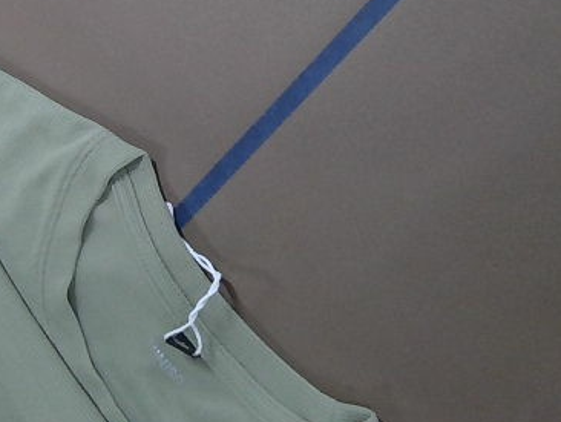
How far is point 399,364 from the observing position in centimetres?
29.7

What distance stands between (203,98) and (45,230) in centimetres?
11.2

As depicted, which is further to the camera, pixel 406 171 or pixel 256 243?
pixel 256 243

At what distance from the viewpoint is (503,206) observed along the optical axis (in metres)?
0.28

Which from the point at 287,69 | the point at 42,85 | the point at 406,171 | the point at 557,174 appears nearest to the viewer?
the point at 557,174

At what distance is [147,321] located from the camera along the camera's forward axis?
338mm

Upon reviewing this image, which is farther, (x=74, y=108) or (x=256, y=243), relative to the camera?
(x=74, y=108)

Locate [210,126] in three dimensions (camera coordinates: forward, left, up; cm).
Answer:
(33.1, 3.3, 4.0)

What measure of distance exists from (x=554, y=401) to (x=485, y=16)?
15.2 cm

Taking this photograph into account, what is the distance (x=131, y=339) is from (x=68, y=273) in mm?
50

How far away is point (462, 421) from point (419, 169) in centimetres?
10.1

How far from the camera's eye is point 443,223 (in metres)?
0.29

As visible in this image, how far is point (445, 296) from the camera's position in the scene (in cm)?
29.1

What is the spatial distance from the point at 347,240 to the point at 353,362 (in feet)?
0.17

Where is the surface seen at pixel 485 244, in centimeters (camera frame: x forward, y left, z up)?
(28.6, -8.0, -1.3)

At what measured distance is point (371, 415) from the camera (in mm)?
299

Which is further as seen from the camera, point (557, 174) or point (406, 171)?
point (406, 171)

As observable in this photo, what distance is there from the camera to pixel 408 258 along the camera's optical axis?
0.30 m

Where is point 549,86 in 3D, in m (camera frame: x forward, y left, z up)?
(0.280, -0.104, 0.048)

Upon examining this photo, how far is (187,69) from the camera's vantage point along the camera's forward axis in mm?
337

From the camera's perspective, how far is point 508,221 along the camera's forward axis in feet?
0.93

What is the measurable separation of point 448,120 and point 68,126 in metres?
0.19

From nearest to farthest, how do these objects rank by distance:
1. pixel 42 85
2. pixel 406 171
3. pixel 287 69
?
pixel 406 171 < pixel 287 69 < pixel 42 85
